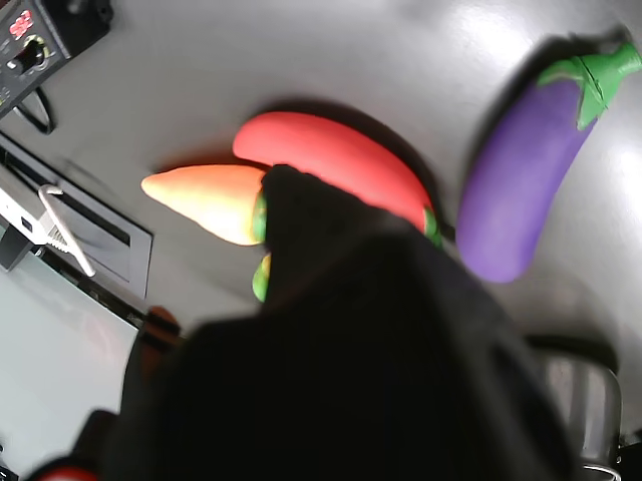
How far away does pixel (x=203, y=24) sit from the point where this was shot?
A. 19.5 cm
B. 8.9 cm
A
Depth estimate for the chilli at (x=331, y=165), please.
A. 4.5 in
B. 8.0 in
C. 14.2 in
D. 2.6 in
B
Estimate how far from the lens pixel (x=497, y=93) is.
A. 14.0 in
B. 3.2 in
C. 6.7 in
C
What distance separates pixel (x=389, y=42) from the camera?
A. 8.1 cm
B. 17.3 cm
B
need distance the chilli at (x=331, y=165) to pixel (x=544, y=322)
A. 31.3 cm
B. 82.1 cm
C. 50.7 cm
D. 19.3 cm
D
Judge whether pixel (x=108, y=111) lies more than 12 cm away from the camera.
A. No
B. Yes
B
